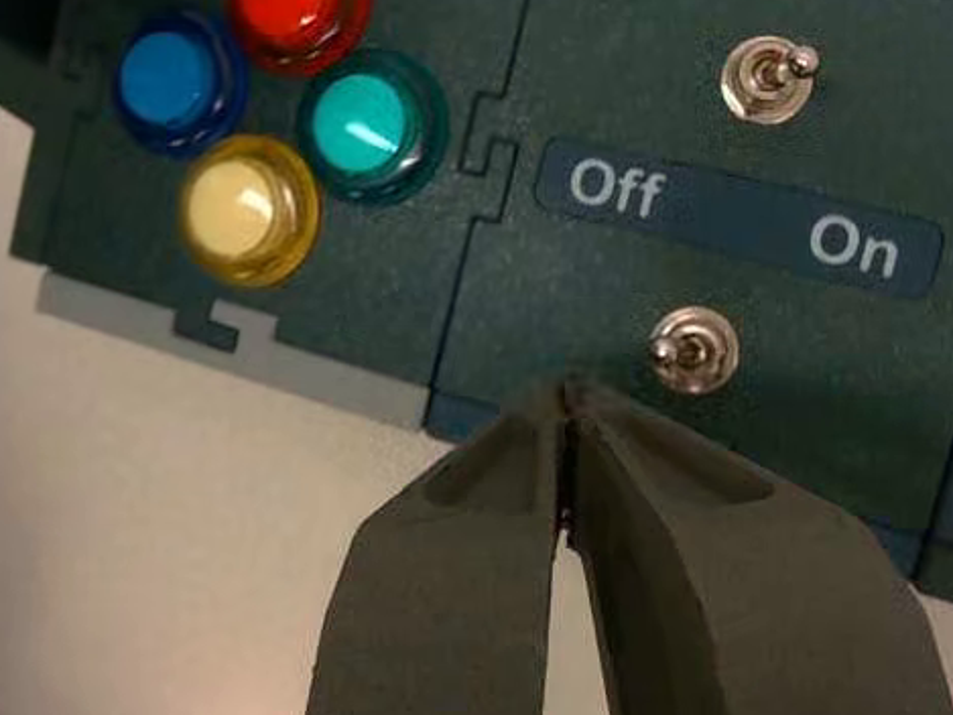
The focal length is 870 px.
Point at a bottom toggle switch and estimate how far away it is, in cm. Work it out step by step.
Pixel: (691, 350)
Edge pixels: (647, 351), (740, 351)
Size in the image = 740 − 647 = 93 px
Real size ≈ 1.8 cm
Distance from the camera = focal length × real size / size in the image = 870 × 1.8 / 93 = 16.8 cm
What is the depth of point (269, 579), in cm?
28.4
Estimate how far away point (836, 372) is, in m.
0.164
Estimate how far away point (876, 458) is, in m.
0.162
